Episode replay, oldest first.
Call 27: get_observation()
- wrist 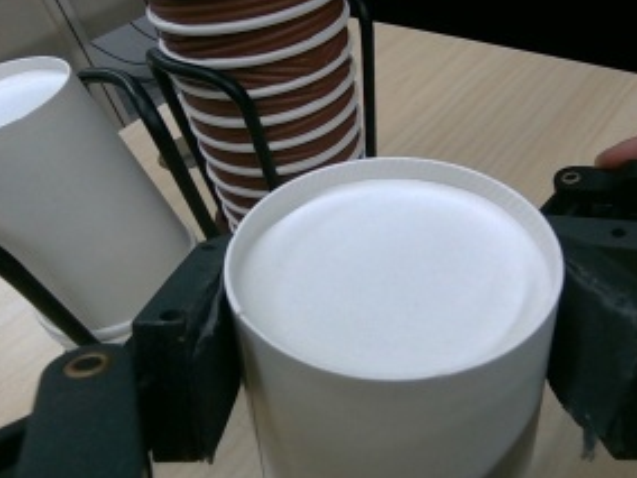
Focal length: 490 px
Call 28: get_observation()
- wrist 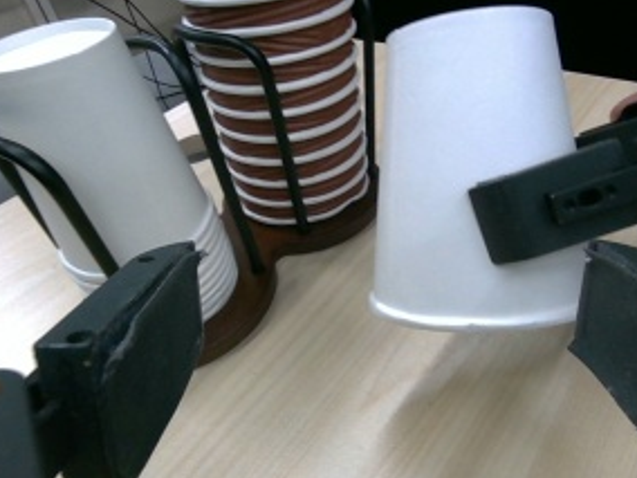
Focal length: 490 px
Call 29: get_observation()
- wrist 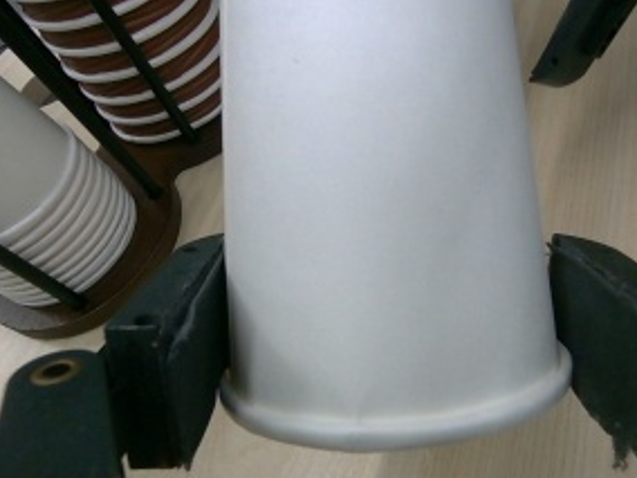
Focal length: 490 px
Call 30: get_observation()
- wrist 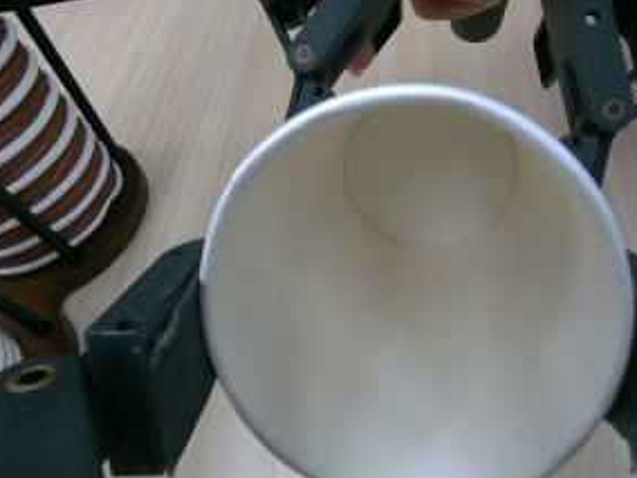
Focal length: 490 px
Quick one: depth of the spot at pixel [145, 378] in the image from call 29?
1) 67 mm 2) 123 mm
1
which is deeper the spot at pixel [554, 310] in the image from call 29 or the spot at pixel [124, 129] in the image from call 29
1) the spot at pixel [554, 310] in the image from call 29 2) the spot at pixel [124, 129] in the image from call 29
2
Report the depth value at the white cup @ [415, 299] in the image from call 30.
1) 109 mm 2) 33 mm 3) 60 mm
1
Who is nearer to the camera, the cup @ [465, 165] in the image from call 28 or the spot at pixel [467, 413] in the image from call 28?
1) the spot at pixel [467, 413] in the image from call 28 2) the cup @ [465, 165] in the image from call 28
2
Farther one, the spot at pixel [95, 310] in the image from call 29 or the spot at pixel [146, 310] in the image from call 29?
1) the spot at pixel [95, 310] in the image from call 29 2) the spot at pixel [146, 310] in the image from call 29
1
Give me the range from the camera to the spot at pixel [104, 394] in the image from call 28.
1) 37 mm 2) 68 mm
2
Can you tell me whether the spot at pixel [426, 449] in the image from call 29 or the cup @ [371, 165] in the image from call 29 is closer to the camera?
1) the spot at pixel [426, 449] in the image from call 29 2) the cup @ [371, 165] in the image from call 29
2
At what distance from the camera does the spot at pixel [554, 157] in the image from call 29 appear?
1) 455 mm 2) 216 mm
2
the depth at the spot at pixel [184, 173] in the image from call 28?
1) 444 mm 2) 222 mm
2
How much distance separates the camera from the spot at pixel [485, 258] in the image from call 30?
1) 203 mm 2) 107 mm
2
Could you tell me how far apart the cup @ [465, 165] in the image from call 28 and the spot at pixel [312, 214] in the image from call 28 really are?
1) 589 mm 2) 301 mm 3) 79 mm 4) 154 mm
4
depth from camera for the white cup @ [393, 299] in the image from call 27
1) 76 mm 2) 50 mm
1
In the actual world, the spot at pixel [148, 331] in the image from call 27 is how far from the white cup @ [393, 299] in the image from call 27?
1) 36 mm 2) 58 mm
1
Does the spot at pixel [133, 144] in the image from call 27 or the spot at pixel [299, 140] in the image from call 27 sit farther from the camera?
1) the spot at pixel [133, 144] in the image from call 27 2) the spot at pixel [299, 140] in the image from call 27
1
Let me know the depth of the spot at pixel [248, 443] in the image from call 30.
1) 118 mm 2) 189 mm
2
